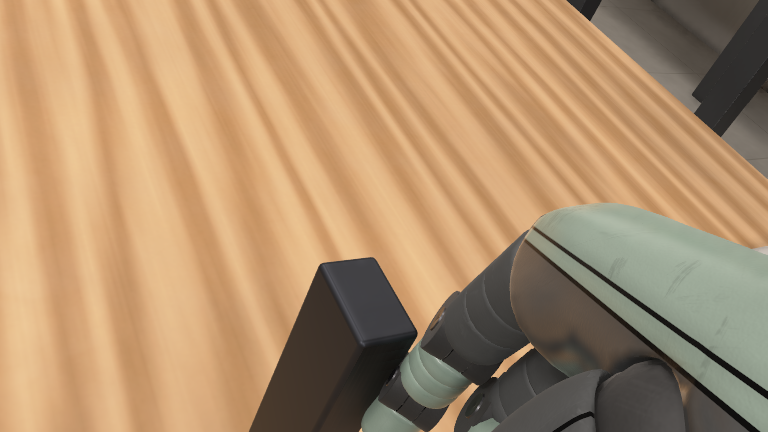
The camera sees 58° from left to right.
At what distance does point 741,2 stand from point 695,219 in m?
3.24

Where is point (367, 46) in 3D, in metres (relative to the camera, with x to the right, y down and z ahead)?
(-0.019, -0.199, 0.805)

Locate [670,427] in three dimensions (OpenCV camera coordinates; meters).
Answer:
(0.034, 0.025, 0.083)

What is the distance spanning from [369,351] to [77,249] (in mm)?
329

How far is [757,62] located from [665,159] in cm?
184.6

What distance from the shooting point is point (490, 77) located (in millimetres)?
848

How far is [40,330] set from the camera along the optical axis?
0.41m

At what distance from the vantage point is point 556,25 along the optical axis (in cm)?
104.6

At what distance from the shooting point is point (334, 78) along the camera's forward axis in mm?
729

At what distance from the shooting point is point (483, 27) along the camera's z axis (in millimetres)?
953

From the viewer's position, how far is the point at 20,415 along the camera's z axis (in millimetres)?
372

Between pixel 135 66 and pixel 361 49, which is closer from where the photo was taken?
pixel 135 66

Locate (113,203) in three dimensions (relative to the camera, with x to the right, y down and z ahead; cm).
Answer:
(-19.9, -0.9, 50.4)

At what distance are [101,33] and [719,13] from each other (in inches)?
142.66

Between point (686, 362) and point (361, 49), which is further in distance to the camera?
point (361, 49)

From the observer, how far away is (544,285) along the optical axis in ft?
0.42

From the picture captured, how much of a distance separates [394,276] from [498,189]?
18.5cm

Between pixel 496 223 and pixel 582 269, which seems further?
pixel 496 223

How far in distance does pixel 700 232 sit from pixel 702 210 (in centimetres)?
72.7

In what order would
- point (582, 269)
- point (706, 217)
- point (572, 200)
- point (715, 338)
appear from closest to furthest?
point (715, 338) < point (582, 269) < point (572, 200) < point (706, 217)

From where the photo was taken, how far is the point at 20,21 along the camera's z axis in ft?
2.06

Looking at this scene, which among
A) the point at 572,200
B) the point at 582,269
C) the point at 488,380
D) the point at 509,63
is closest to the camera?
the point at 582,269

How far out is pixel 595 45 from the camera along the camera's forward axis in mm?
1037
